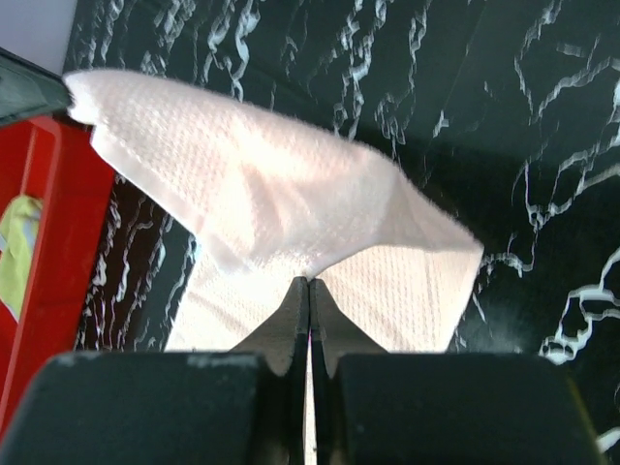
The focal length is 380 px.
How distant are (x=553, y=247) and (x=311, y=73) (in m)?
0.230

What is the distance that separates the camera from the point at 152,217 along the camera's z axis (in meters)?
0.438

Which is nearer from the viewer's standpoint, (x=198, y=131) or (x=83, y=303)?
(x=198, y=131)

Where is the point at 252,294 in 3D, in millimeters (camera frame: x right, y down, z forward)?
(-56, 52, 346)

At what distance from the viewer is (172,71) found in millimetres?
428

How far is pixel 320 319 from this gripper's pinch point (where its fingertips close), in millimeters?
50

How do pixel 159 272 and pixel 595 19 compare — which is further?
pixel 159 272

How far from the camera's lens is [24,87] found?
21.5 centimetres

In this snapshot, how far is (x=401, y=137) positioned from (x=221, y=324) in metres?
0.238

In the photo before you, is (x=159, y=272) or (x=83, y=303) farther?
(x=83, y=303)

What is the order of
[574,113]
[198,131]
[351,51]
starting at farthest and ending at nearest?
[351,51]
[574,113]
[198,131]

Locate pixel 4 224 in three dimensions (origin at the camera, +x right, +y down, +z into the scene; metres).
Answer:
(-0.499, -0.020, 0.605)

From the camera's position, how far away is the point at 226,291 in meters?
0.368

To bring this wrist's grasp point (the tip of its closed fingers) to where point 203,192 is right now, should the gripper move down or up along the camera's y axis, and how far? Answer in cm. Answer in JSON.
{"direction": "up", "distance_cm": 4.2}

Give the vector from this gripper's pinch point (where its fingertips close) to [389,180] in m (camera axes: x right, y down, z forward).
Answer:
(0.044, -0.050, 0.061)

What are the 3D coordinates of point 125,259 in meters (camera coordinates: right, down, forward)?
(-0.233, 0.028, 0.466)

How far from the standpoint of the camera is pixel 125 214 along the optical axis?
1.539 ft

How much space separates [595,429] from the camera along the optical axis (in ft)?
0.695

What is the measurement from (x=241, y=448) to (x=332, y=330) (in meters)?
0.060

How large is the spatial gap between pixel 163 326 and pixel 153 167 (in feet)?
0.911

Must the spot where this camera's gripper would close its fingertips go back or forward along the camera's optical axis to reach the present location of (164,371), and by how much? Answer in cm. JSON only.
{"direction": "back", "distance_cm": 11.6}

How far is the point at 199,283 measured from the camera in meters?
0.389

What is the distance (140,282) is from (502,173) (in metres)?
0.396

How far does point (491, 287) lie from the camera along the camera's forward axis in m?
0.243

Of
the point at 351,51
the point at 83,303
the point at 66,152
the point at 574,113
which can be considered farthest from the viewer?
the point at 83,303

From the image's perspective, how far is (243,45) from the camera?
36.9 centimetres

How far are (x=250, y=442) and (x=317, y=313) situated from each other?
7.0cm
